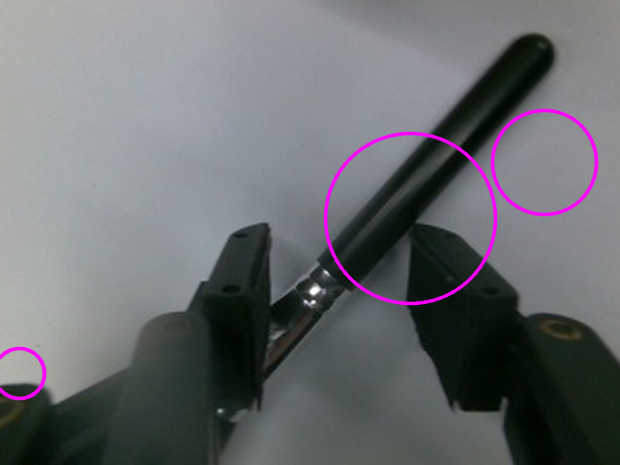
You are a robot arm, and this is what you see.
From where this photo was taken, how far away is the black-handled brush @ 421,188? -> Around 92 millimetres
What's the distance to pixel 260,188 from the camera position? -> Around 118 millimetres
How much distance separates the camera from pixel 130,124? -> Around 124 millimetres
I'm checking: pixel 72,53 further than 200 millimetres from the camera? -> No
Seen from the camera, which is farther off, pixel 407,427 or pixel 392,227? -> Pixel 407,427
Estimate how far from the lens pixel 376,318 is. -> Around 114 millimetres
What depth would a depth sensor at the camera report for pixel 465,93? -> Around 107 millimetres
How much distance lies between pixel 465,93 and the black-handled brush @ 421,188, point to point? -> Around 33 millimetres
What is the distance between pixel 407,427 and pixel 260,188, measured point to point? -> Around 77 millimetres
